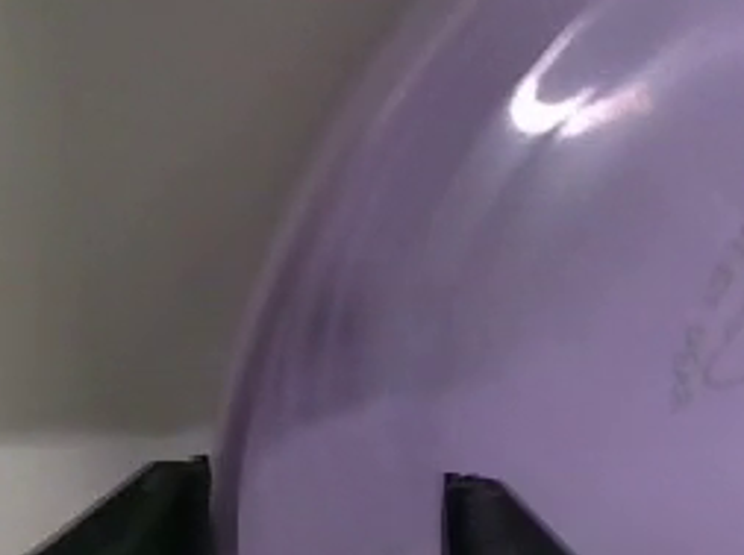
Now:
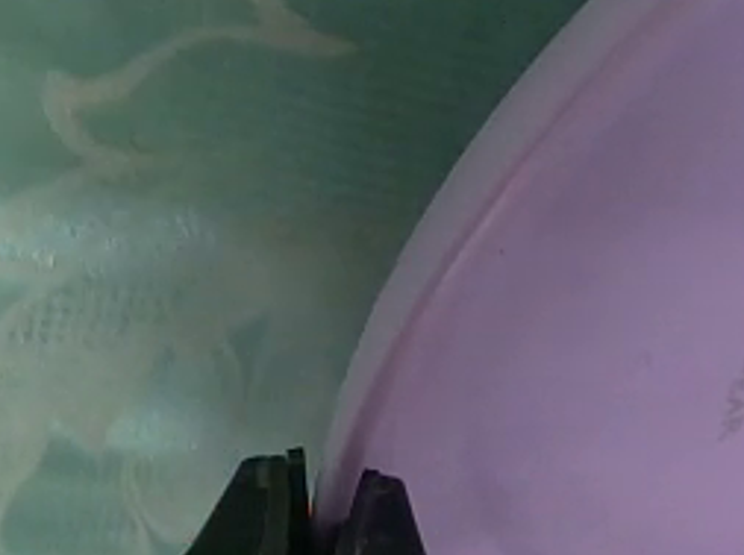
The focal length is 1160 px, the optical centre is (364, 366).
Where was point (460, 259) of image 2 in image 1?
moved
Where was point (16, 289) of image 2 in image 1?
out of view
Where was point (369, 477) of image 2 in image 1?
on the gripper
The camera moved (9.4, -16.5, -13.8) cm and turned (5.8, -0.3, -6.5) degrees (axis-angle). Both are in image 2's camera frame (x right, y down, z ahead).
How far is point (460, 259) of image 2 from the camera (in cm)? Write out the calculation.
In image 1: it moved, so can't triangulate
Estimated depth ≈ 12.6 cm
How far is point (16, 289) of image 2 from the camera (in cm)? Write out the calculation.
In image 1: out of view, so can't triangulate
Estimated depth ≈ 16.5 cm
